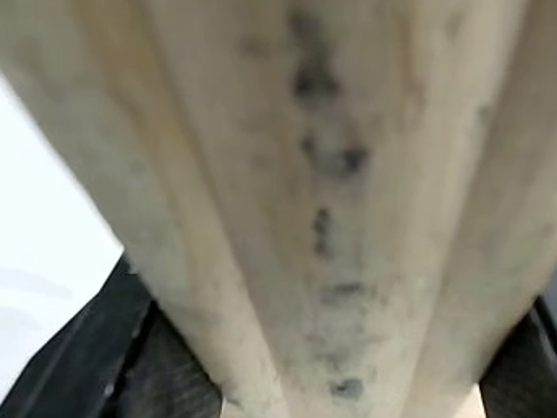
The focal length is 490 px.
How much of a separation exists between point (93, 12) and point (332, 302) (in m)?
0.035

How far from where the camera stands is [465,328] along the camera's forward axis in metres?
0.060

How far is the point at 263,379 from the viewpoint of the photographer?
2.87 inches

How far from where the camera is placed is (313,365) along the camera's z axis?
0.065m

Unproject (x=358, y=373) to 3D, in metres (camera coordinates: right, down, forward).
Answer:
(0.011, 0.021, 0.065)

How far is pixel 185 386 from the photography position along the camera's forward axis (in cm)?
7.1

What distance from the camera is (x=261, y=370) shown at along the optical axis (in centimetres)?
7.1

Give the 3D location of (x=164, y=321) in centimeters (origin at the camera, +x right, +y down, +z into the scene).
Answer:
(-1.4, 1.4, 6.7)

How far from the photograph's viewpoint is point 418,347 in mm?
63

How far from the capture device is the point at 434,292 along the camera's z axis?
2.16 inches

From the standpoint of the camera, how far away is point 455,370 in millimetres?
68

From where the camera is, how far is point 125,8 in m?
0.036

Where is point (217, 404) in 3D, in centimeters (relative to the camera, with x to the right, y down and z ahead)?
(-0.9, 3.0, 8.0)

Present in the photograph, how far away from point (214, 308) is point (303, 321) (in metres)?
0.011
